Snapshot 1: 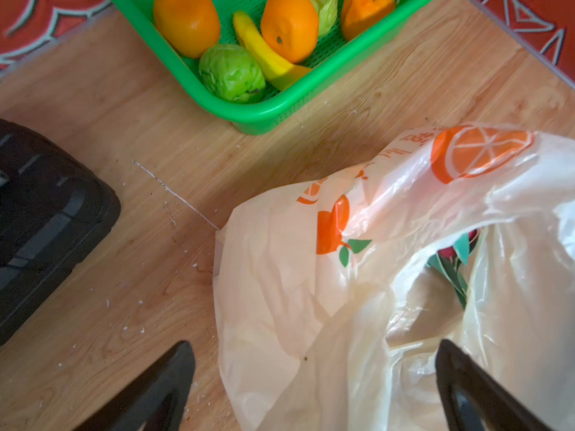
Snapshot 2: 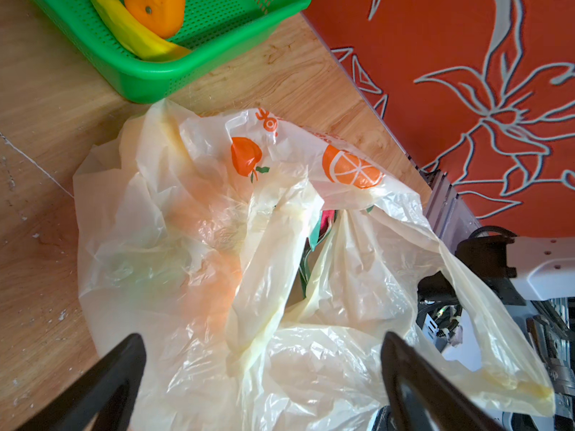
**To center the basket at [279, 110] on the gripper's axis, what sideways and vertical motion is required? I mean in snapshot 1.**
1.1 inches left and 2.5 inches up, then it's aligned.

